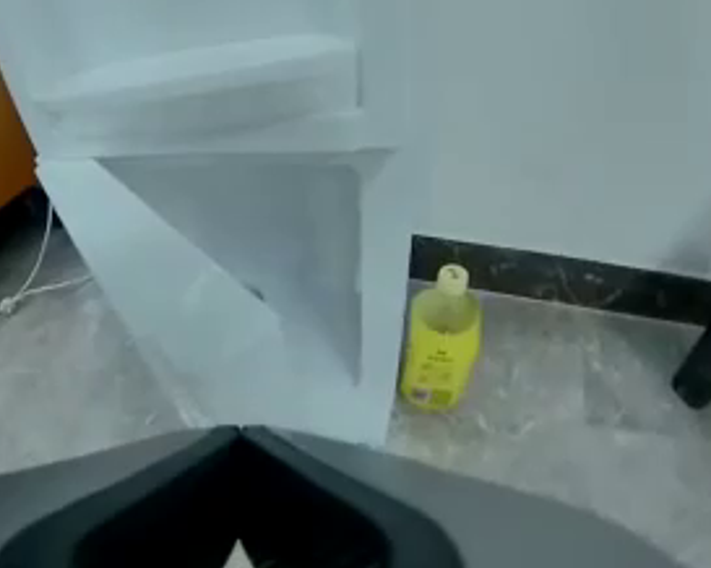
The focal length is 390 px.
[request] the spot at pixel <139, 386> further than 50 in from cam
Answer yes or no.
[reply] no
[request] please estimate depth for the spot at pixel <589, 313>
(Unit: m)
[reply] It's roughly 0.643 m from the lens.
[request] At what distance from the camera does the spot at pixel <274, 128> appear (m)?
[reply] Roughly 0.203 m from the viewpoint.
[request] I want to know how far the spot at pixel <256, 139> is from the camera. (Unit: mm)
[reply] 210 mm.
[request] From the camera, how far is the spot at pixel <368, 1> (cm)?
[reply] 15.8 cm, roughly.
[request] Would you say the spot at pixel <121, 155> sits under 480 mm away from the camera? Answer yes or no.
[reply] yes
